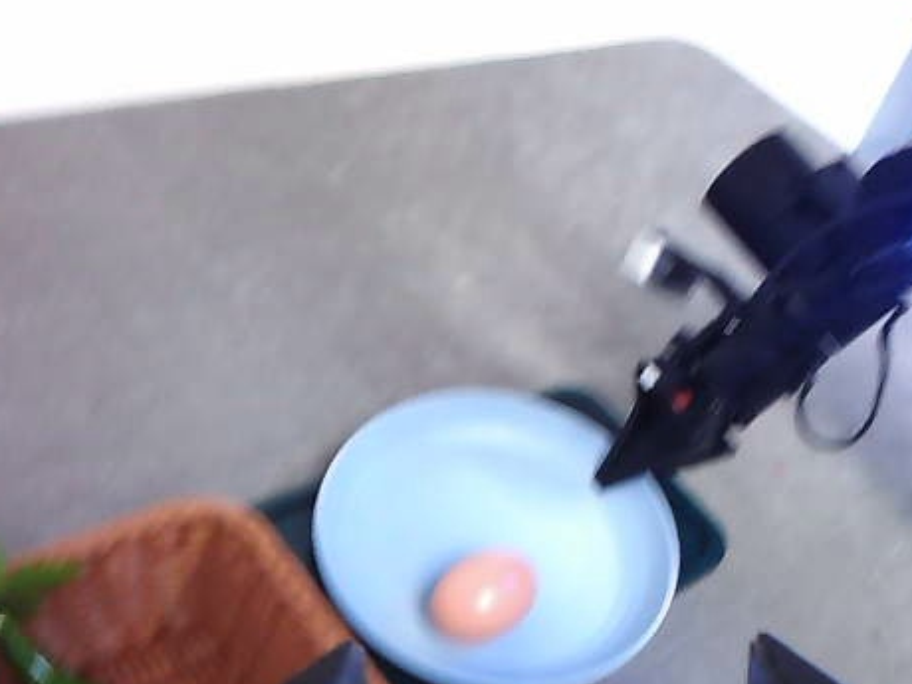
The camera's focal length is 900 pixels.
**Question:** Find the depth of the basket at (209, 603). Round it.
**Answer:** 44cm

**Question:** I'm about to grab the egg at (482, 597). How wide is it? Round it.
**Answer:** 6cm

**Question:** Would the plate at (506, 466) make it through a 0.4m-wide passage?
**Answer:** Yes

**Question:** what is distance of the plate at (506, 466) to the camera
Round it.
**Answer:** 58cm

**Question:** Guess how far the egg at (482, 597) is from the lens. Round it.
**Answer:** 47cm

